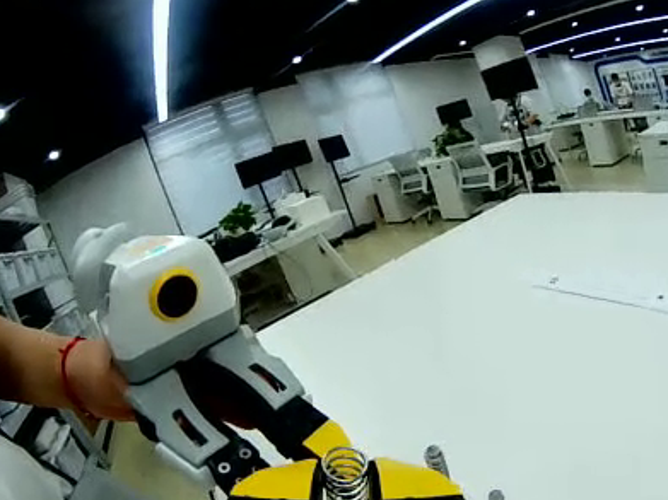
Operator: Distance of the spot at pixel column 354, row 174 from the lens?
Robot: 520 cm.
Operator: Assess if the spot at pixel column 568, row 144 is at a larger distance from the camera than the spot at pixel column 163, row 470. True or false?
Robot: True.
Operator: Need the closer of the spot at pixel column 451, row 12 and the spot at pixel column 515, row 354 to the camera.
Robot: The spot at pixel column 515, row 354.
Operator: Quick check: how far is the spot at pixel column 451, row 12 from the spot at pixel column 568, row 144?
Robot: 325 cm.
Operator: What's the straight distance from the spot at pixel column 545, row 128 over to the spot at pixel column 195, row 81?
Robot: 452 cm.
